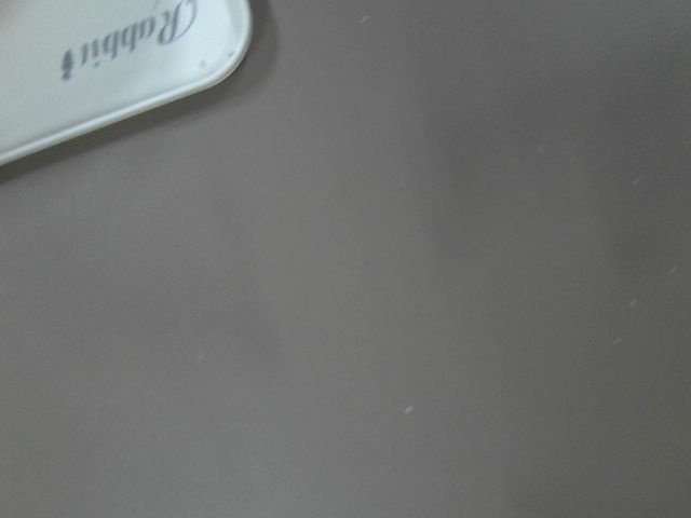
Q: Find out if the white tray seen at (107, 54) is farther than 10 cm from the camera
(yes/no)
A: Yes.
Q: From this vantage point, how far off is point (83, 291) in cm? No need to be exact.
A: 29
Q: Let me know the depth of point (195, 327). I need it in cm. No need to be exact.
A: 28
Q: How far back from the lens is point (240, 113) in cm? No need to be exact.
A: 27
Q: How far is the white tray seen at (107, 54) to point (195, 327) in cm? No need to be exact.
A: 16
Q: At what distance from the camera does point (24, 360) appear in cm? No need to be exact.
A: 29
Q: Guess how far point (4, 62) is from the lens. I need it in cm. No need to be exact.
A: 29
